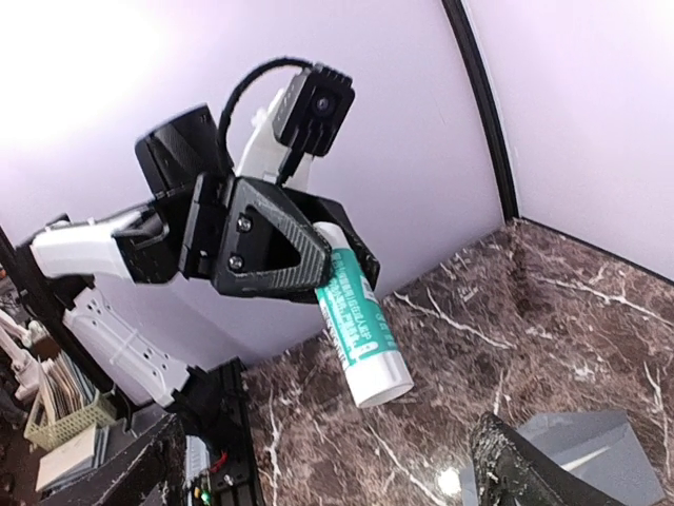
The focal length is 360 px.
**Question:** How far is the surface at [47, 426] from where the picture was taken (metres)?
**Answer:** Around 0.612 m

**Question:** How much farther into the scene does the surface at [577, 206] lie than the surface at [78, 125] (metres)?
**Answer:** Around 0.103 m

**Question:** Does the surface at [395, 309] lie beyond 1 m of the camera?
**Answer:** No

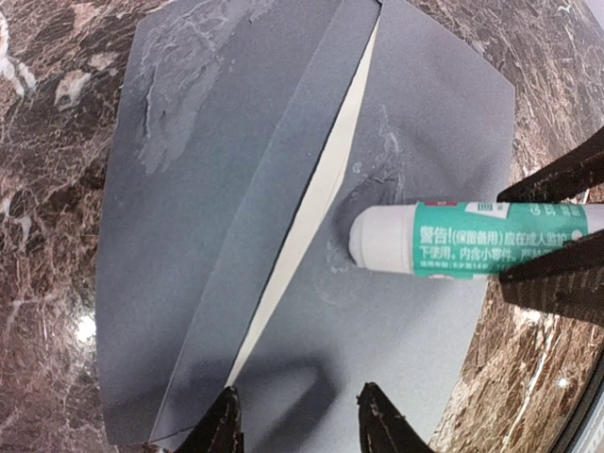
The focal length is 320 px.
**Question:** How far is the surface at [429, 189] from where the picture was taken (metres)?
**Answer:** Around 0.123 m

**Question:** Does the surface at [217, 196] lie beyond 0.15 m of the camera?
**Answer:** No

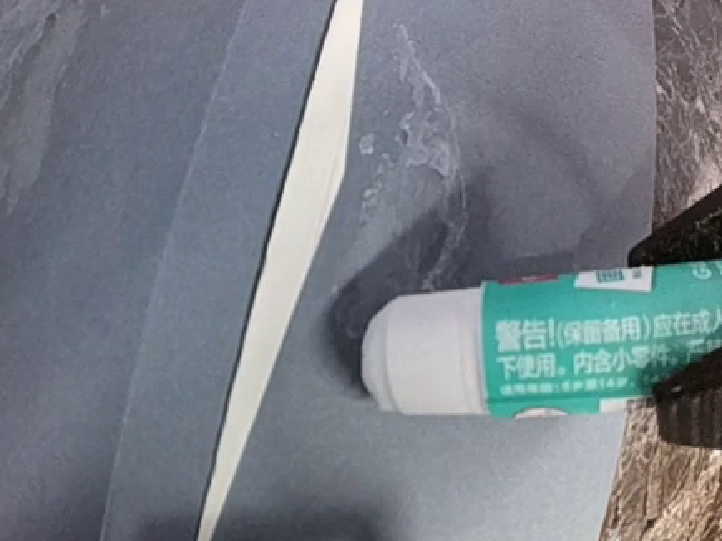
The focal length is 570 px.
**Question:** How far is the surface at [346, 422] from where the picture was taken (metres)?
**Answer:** Around 0.105 m

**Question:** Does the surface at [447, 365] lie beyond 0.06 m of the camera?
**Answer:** Yes

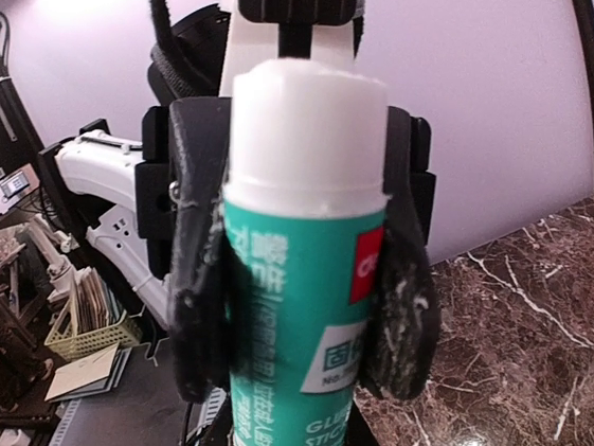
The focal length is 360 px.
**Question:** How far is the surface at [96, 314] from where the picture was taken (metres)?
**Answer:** Around 0.715 m

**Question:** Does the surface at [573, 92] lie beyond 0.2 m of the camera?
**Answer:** Yes

